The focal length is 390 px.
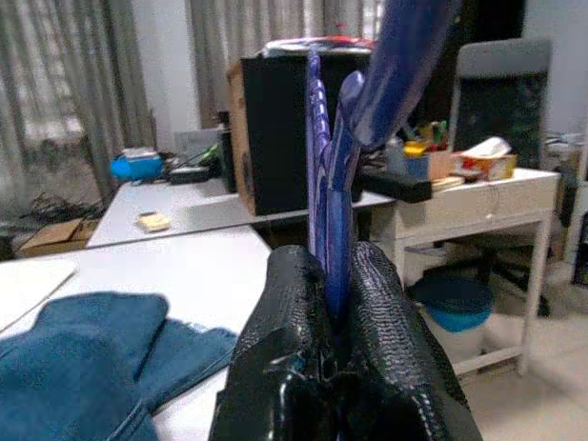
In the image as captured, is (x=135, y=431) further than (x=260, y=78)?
No

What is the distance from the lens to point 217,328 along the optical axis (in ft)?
1.342

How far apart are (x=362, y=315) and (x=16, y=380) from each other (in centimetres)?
22.5

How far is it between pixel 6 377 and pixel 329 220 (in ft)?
0.738

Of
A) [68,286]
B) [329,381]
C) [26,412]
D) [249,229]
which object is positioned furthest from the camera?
[249,229]

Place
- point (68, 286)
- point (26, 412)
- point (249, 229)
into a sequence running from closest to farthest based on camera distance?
point (26, 412) → point (68, 286) → point (249, 229)

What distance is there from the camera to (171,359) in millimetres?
369

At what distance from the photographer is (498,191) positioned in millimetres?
1054

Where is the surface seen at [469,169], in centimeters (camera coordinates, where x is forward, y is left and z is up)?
(109.6, -49.7, 14.5)

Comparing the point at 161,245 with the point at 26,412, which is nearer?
the point at 26,412

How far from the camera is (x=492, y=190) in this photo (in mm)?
1046

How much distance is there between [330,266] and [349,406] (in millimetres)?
24

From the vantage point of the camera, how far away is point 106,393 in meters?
0.221

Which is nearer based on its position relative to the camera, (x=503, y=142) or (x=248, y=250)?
(x=248, y=250)

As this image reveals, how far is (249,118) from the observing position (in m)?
0.829

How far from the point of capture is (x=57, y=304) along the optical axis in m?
0.383

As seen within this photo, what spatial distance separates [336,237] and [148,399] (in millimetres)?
311

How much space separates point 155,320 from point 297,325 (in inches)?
14.93

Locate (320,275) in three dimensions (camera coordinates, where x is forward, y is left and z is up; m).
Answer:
(0.075, -0.005, -0.011)

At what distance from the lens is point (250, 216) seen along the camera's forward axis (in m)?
0.887

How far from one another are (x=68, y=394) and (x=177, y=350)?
178 mm

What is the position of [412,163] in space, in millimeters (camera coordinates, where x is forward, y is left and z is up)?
(1009, -308, 148)

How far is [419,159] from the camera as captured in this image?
100.9cm
